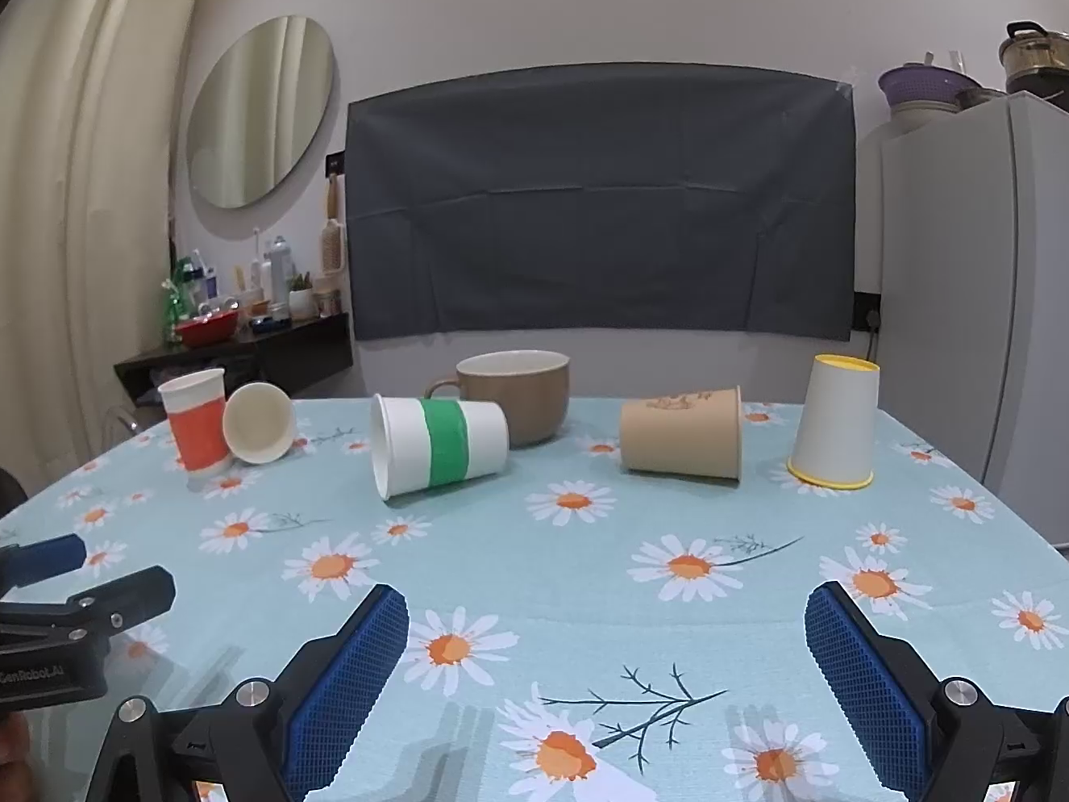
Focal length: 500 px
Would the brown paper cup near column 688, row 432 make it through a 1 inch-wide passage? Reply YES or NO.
NO.
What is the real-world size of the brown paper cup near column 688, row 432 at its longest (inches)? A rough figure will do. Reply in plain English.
Roughly 3 inches.
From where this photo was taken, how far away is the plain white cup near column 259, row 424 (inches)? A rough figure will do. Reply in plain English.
It's about 15 inches away.
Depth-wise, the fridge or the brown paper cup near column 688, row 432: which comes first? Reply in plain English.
The closer one is the brown paper cup.
